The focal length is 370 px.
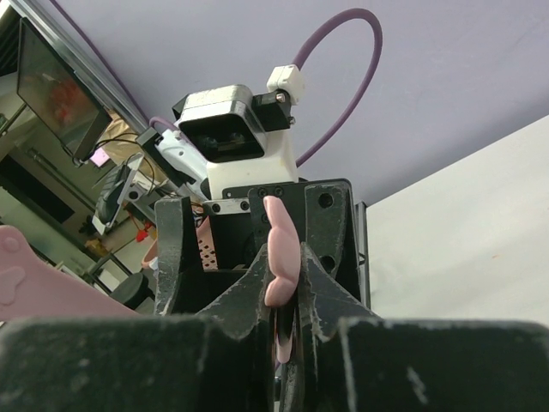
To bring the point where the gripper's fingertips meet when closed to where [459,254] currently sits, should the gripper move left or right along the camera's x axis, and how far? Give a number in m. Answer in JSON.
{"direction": "right", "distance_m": 0.279}

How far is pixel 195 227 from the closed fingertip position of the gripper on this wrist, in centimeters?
9.8

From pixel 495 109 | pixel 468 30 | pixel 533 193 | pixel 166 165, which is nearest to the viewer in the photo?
pixel 166 165

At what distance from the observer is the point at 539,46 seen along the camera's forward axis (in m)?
0.625

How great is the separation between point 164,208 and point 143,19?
642mm

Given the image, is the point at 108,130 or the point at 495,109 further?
the point at 108,130

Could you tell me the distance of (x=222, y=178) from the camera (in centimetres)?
24.2

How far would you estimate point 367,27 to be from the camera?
0.661 meters

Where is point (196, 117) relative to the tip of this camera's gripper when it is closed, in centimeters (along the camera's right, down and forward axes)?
(-4.8, -6.7, 5.9)

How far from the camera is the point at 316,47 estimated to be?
2.286 feet

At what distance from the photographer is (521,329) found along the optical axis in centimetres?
3.3

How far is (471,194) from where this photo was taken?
2.068 ft

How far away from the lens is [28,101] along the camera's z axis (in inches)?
34.16

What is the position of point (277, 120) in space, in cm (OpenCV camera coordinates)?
(0.2, -5.1, 22.1)

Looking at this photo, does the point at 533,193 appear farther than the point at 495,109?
No

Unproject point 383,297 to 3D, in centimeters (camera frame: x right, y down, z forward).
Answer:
(17.8, 14.9, 59.6)

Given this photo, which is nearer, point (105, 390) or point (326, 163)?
point (105, 390)

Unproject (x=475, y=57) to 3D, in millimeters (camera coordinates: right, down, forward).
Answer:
(366, -270, 654)

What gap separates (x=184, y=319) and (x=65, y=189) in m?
5.516

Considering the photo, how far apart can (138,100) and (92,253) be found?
15.511 ft

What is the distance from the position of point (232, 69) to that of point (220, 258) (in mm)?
594

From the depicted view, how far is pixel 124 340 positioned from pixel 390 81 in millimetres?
756

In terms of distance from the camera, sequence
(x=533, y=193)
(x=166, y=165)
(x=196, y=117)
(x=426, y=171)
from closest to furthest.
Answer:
1. (x=196, y=117)
2. (x=166, y=165)
3. (x=533, y=193)
4. (x=426, y=171)

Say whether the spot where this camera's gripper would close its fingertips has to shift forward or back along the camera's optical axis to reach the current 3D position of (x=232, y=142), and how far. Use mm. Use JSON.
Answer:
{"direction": "forward", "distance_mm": 73}

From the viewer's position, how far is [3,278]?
0.115m

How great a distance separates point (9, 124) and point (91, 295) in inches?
219.40

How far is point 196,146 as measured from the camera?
0.230m
